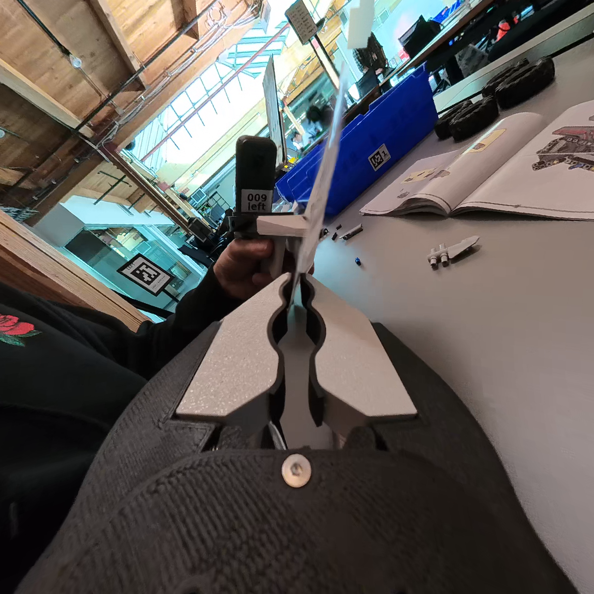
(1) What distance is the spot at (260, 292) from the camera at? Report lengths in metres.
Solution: 0.11 metres.
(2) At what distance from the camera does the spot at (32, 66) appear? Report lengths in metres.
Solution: 2.86 metres.
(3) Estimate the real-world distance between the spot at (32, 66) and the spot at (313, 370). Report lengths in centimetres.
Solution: 491 centimetres.
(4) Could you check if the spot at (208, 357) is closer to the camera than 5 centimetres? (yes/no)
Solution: No.
